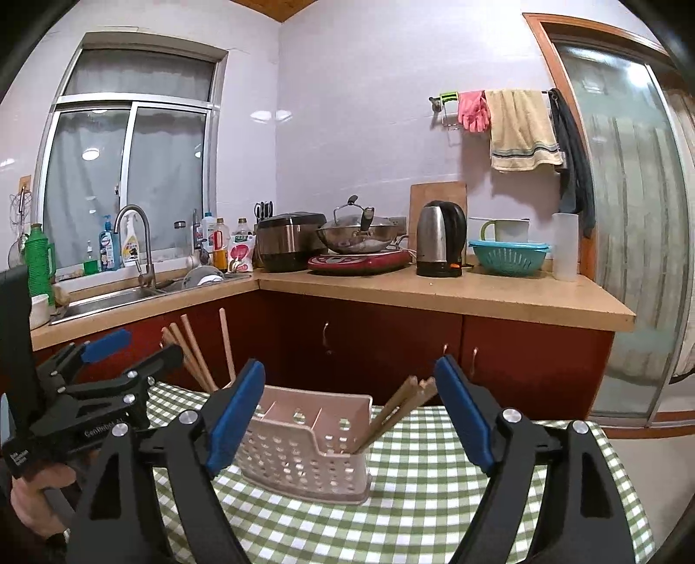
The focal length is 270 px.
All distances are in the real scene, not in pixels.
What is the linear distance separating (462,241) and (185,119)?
5.721ft

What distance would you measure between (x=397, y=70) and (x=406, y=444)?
1.500 m

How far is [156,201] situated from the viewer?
1.148m

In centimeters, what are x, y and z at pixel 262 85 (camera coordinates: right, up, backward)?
(-60.7, 145.4, -137.3)

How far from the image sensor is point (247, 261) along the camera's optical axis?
3.842 feet

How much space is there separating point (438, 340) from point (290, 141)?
150.9 centimetres

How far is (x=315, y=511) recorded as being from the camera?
25.1cm

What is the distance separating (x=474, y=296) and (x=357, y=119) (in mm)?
1141

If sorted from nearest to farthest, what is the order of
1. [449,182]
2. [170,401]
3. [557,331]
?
[557,331], [170,401], [449,182]

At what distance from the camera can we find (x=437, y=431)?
0.394 meters

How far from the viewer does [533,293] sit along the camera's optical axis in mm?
515

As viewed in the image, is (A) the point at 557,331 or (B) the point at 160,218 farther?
(B) the point at 160,218

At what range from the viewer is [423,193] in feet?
3.488

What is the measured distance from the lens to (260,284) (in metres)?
0.942

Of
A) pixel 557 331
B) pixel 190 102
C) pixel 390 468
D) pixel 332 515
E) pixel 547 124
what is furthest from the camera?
pixel 190 102

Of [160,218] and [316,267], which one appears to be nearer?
[316,267]

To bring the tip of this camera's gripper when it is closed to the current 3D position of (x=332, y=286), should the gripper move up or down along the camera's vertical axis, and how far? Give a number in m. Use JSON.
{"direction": "up", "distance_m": 0.056}

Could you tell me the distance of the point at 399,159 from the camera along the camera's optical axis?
1.113 m

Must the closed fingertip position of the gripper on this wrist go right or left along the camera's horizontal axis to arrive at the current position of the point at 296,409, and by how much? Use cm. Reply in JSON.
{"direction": "left", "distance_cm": 6.6}

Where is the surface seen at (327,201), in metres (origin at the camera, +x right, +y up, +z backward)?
(-0.120, 0.501, -1.398)

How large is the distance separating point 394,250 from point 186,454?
0.976 metres

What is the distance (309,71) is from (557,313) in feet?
6.028

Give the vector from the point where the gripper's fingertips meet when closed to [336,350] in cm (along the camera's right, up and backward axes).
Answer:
(-3.8, -13.6, -66.0)

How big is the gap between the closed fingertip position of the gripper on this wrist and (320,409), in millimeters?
201

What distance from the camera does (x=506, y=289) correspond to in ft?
1.869

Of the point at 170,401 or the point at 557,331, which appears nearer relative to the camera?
the point at 557,331

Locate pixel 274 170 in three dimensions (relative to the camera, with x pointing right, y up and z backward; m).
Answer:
(-0.497, 0.818, -1.600)
